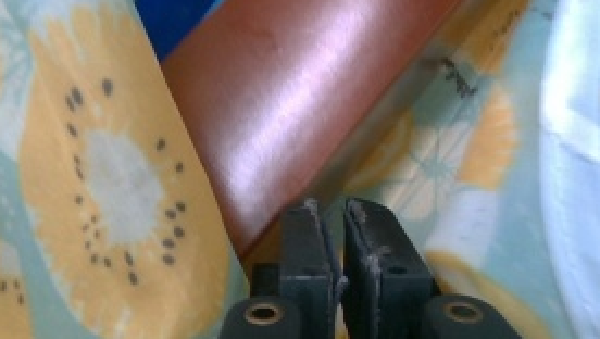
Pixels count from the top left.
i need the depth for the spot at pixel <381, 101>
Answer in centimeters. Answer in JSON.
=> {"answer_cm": 12.2}
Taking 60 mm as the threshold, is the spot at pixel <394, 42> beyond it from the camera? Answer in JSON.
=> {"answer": true}
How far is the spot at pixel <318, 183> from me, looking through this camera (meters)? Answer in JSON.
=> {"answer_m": 0.104}
